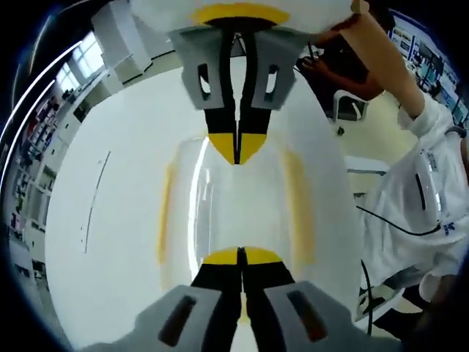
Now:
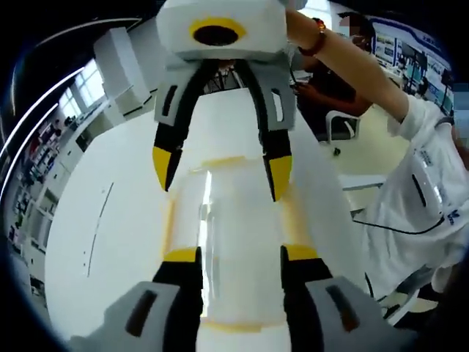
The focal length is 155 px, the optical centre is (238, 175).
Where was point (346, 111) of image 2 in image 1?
[355, 93]
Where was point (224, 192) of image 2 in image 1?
[225, 161]
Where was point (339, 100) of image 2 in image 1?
[350, 81]
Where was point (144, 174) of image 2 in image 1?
[142, 142]
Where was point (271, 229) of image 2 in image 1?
[272, 204]
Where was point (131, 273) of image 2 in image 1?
[127, 247]
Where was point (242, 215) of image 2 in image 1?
[244, 186]
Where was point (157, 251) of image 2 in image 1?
[154, 220]
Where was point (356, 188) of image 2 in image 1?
[358, 171]
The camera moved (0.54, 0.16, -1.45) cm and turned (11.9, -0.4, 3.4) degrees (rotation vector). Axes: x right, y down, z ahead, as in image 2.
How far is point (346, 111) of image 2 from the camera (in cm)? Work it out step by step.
Same point in image 1: (355, 93)
Lens distortion: too large to triangulate
Depth ≈ 65.0 cm
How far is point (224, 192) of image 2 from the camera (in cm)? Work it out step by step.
Same point in image 1: (225, 161)
Lens distortion: small
With the camera's turn undone = (225, 161) rotated by (-11.9, 0.4, -3.4) degrees = (226, 194)
Disparity in x = 226 - 224 = 2 px, too small to triangulate
Depth ≈ 27.6 cm
